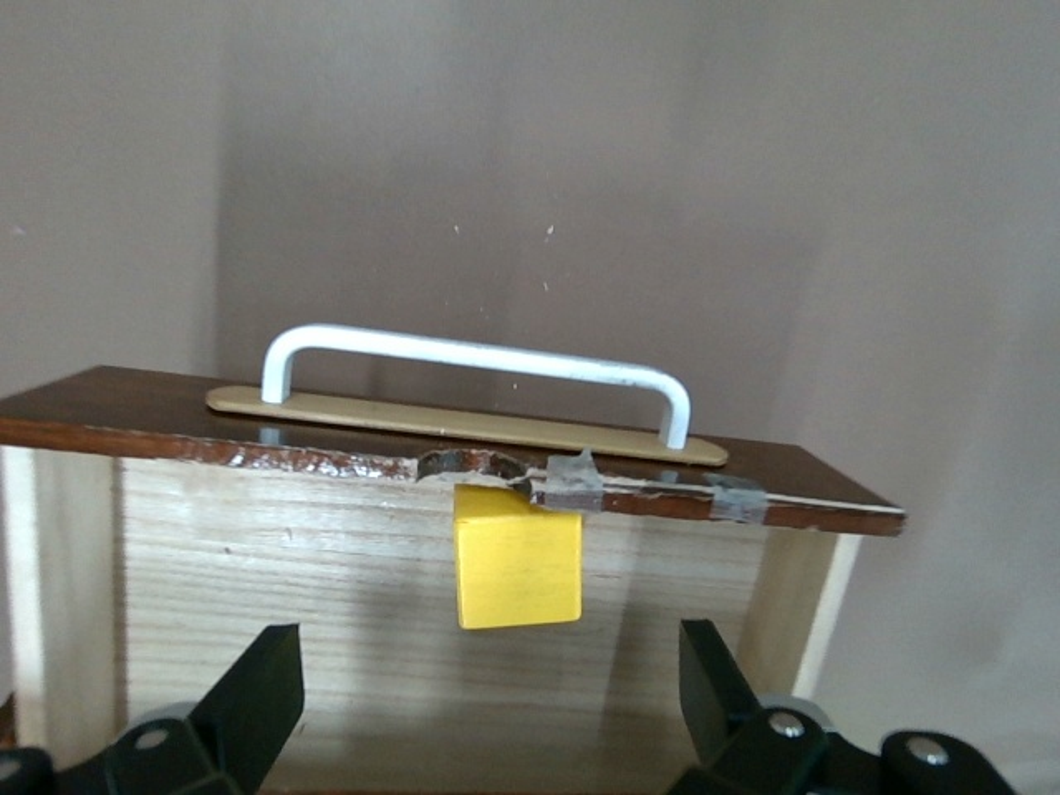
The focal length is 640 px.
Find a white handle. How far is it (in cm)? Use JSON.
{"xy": [333, 338], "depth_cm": 23.4}
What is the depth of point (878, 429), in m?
0.445
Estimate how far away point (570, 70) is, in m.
0.352
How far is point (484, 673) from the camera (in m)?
0.316
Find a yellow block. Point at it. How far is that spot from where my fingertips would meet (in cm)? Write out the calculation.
Where the fingertips would meet: pixel (491, 633), depth: about 16.4 cm
Yellow block: pixel (517, 547), depth: about 23.7 cm
Forward = object depth - fingertip depth = 23.7 - 16.4 = 7.3 cm
Right of the fingertips: about 0.5 cm
Down from the fingertips: about -0.5 cm
Distance = sqrt(forward^2 + right^2 + down^2) = sqrt(7.3^2 + 0.5^2 + (-0.5)^2) = 7.3 cm
